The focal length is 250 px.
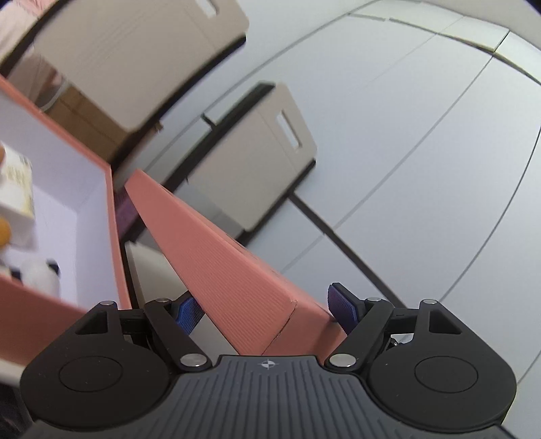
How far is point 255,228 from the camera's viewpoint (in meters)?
0.772

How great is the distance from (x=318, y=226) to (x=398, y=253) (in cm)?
24.3

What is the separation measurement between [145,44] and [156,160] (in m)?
1.127

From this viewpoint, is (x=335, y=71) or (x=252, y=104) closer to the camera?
(x=252, y=104)

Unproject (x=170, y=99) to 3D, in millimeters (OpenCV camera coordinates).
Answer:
(-184, -241, 411)

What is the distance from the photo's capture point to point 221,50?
0.408 meters

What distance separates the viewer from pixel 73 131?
0.635 meters

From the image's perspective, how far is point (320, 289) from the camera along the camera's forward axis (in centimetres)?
64.4

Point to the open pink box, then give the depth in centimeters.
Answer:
(110, 216), 28.7 centimeters

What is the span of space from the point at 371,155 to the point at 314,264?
0.394 metres

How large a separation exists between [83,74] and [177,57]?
0.178 metres

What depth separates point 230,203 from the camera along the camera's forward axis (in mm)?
656

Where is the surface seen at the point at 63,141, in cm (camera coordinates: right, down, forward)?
(-33.4, -14.0, 29.5)

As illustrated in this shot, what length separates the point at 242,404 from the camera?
0.045 m

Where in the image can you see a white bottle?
(39, 277)

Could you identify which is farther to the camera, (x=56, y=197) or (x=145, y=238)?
(x=145, y=238)

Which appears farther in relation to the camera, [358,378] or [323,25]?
[323,25]

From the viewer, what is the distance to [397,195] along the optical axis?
2.164 feet

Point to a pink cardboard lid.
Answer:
[216, 250]

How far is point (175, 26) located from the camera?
327 millimetres
